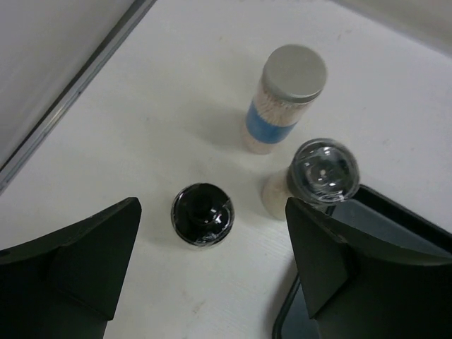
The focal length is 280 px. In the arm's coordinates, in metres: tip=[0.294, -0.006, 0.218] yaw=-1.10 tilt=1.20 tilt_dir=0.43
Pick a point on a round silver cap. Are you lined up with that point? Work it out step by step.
Round silver cap: pixel (294, 75)
Going straight down, the gripper lands at: (203, 225)
Offset right in the image ≈ 0.077 m
Offset up in the image ≈ 0.129 m
Image right, in the arm's axes = (cos(yaw), sin(yaw)) = (cos(-1.10), sin(-1.10)) = (0.454, -0.891)
Image up, in the arm's axes = (-sin(yaw), cos(yaw)) = (0.891, 0.454)
Move = offset right * image right + offset up * image up = 0.077 * (0.454, -0.891) + 0.129 * (0.891, 0.454) = (0.150, -0.010) m
New position = tip + move = (0.294, -0.006) + (0.150, -0.010) = (0.444, -0.016) m
Length of the move = sqrt(0.150^2 + (-0.010)^2) = 0.150 m
Lined up (within 0.02 m)? 0.150 >= 0.02, so no
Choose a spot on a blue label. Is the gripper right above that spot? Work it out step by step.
Blue label: pixel (267, 133)
Going straight down, the gripper lands at: (203, 225)
Offset right in the image ≈ 0.074 m
Offset up in the image ≈ 0.112 m
Image right, in the arm's axes = (cos(yaw), sin(yaw)) = (cos(-1.10), sin(-1.10)) = (0.454, -0.891)
Image up, in the arm's axes = (-sin(yaw), cos(yaw)) = (0.891, 0.454)
Move = offset right * image right + offset up * image up = 0.074 * (0.454, -0.891) + 0.112 * (0.891, 0.454) = (0.133, -0.015) m
New position = tip + move = (0.294, -0.006) + (0.133, -0.015) = (0.427, -0.021) m
Length of the move = sqrt(0.133^2 + (-0.015)^2) = 0.134 m
Lined up (within 0.02 m)? 0.134 >= 0.02, so no
